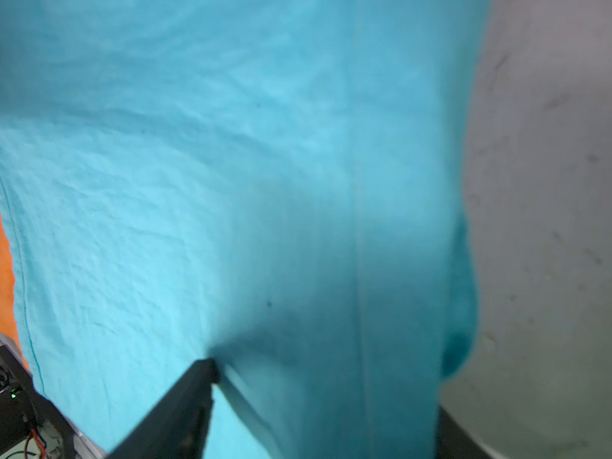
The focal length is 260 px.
Operator: What depth would a depth sensor at the camera report for the teal pants located at column 208, row 159 (centimetres)? Just the number.
Robot: 7.1
Operator: I want to know how far the spot at pixel column 549, row 324 is from the camera. Measure in centimetres. Just the number.
Robot: 7.6
Operator: Please identify which of the spot at pixel column 252, row 137 and the spot at pixel column 116, row 306 is nearest the camera.
Robot: spot at pixel column 252, row 137
Operator: Estimate the distance from the camera to the spot at pixel column 166, row 422. Measure in centimetres. Just the number.
Robot: 6.3
Operator: How far does the spot at pixel column 174, row 407 lie from the point of view of this shot (centimetres)? Just the number.
Robot: 6.8
Operator: How far are the spot at pixel column 577, row 317 and the teal pants located at column 208, row 159 from each other (centimetres)? Just the number.
Robot: 10.8
